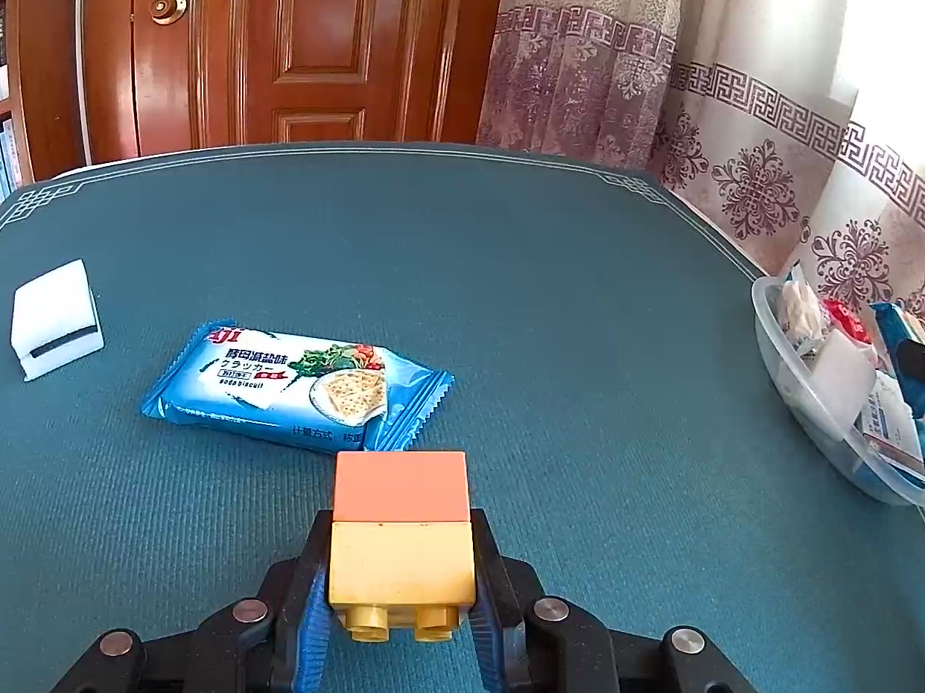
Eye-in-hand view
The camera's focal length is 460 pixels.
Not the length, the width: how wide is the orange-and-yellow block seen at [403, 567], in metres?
Approximately 0.031 m.

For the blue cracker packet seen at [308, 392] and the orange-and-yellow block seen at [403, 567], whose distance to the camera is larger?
The blue cracker packet.

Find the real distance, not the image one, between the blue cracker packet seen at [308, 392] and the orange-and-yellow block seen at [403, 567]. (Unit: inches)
Approximately 3.2 in.

